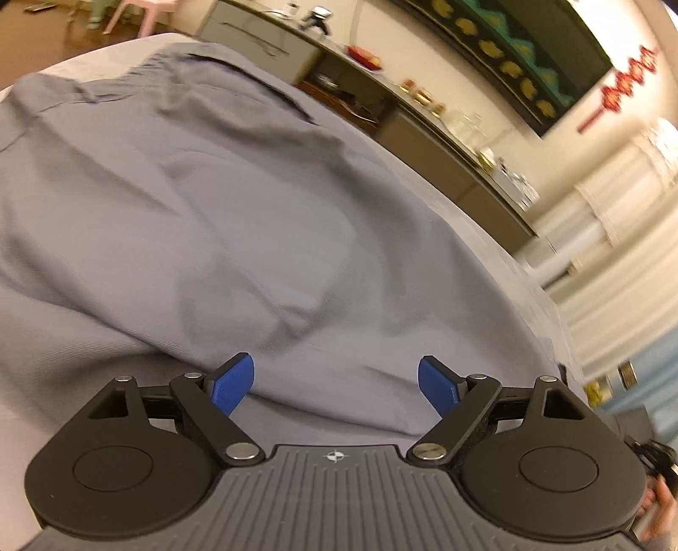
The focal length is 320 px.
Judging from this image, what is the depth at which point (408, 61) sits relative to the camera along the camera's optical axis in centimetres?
149.9

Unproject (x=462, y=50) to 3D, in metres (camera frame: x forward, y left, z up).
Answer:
(1.321, -0.720, 1.317)

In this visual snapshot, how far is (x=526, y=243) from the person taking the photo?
1.828 m

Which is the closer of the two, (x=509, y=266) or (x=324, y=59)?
(x=509, y=266)

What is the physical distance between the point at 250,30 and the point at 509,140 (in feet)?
5.542

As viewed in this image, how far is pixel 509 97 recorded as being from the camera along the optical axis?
145.3 cm

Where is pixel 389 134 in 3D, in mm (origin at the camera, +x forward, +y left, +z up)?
(1513, -289, 787)

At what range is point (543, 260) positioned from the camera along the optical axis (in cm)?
185.5

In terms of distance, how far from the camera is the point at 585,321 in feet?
5.581

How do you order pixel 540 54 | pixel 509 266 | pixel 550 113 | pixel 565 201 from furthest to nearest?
pixel 565 201 → pixel 550 113 → pixel 540 54 → pixel 509 266

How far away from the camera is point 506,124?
1.645 meters

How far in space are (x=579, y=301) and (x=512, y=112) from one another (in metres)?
1.375

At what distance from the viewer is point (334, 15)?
135.1 centimetres

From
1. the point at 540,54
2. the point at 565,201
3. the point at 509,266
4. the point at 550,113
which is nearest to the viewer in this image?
the point at 509,266

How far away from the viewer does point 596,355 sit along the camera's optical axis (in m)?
1.548

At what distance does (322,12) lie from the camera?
1.188 metres

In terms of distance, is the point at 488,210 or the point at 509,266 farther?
the point at 488,210

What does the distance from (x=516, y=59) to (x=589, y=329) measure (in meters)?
1.783

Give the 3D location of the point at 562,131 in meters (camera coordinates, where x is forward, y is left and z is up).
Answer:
(1.554, -1.539, 1.046)

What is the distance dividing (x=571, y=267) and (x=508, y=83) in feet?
4.307

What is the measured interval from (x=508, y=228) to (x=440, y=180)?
0.568m

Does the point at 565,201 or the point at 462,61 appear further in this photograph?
the point at 565,201

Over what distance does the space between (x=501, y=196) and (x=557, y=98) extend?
0.786 metres
